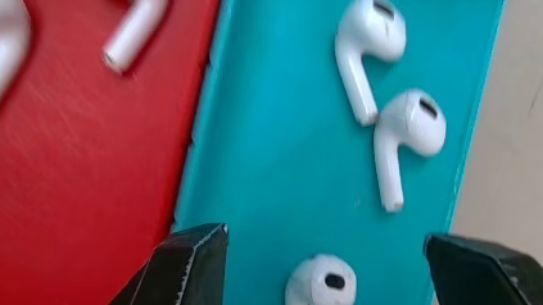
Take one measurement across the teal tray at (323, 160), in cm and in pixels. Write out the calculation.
Real span ≈ 7.4 cm
Edges: (196, 126), (457, 196)
Apparent span = √((457 − 196)² + (196 − 126)²) = 270 px
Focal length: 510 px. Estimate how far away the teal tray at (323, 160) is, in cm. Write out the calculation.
Depth = focal length × real span ÷ apparent span = 510 × 7.4 ÷ 270 = 14.0 cm
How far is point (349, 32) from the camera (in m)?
0.130
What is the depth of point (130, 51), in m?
0.121
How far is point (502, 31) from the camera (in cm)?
14.3
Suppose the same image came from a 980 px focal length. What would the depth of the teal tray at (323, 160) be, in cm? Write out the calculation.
Depth = focal length × real span ÷ apparent span = 980 × 7.4 ÷ 270 = 26.9 cm
